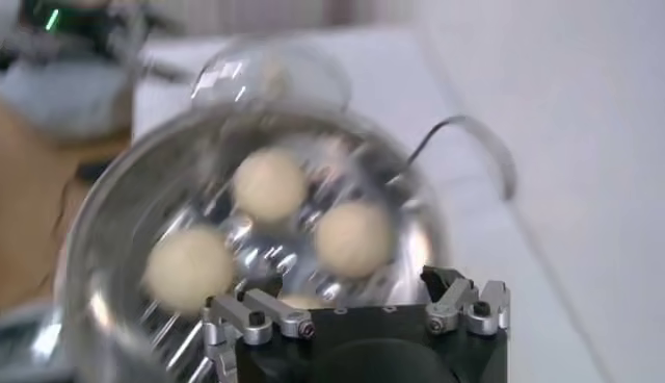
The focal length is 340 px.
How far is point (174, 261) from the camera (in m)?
0.278
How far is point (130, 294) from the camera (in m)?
0.303
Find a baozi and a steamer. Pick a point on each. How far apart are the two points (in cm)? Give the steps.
Baozi: at (353, 238), depth ≈ 30.3 cm
Steamer: at (105, 208), depth ≈ 29.0 cm
Difference across the image ≈ 21.5 cm
Depth difference = 30.3 - 29.0 = 1.3 cm
Total distance = sqrt(difference across the image^2 + depth difference^2) = sqrt(21.5^2 + 1.3^2) = 21.5 cm
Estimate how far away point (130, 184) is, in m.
0.313
